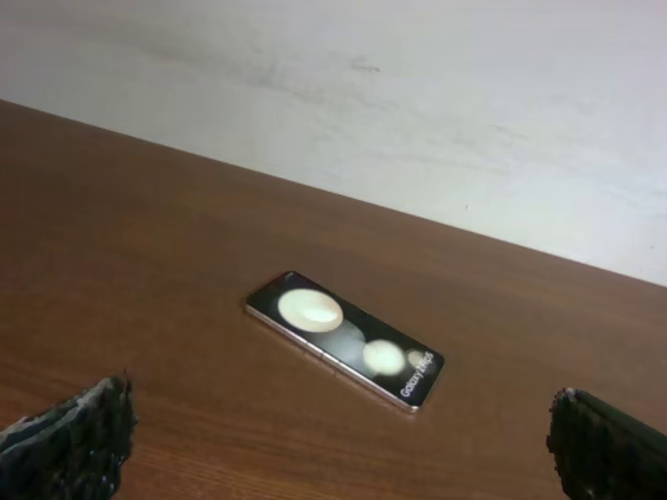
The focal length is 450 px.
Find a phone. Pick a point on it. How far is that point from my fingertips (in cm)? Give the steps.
Where the fingertips would meet: pixel (346, 410), depth ≈ 9.5 cm
Phone: pixel (348, 339), depth ≈ 36.8 cm
Forward = object depth - fingertip depth = 36.8 - 9.5 = 27.3 cm
Right of the fingertips ≈ -0.2 cm
Down from the fingertips ≈ 3.8 cm
Total distance = √(forward² + right² + down²) = √(27.3² + (-0.2)² + 3.8²) = 27.6 cm
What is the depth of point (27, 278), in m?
0.342
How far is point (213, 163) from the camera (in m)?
0.610
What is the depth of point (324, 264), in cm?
46.8
